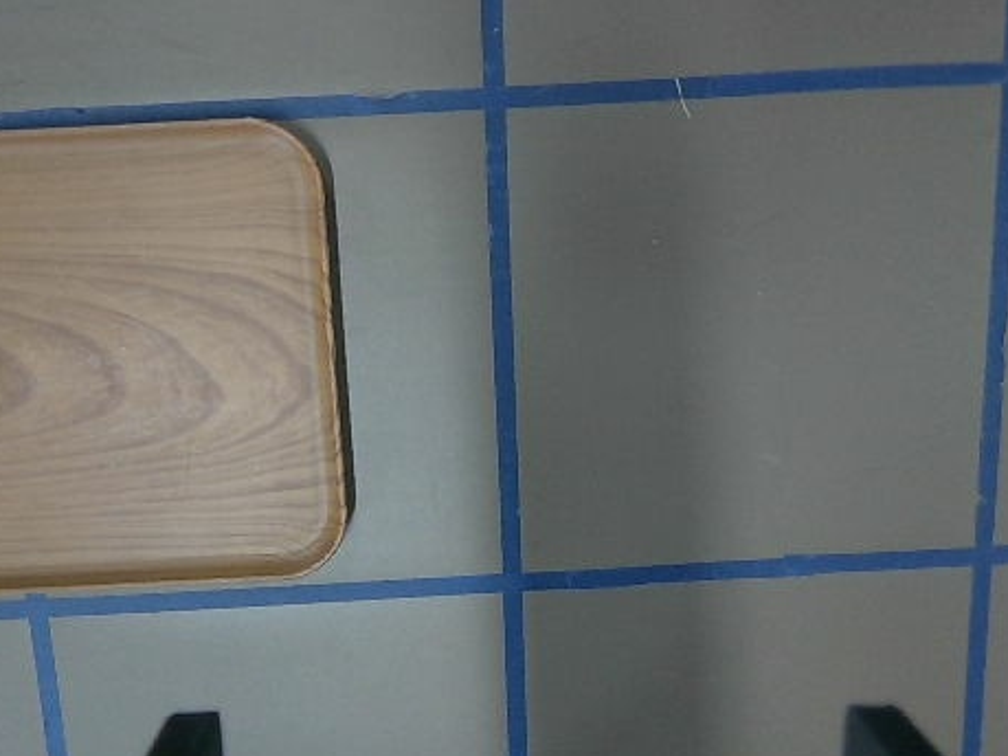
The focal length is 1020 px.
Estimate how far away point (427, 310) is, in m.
0.488
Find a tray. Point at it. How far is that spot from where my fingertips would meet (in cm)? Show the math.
Where the fingertips would meet: pixel (526, 733), depth ≈ 16.0 cm
Tray: pixel (38, 352), depth ≈ 48.7 cm
Ahead = object depth - fingertip depth = 48.7 - 16.0 = 32.7 cm
Right of the fingertips ≈ -21.0 cm
Down from the fingertips ≈ -6.3 cm
Distance = √(ahead² + right² + down²) = √(32.7² + (-21.0)² + (-6.3)²) = 39.4 cm
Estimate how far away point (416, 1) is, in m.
0.459
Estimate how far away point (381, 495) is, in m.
0.506
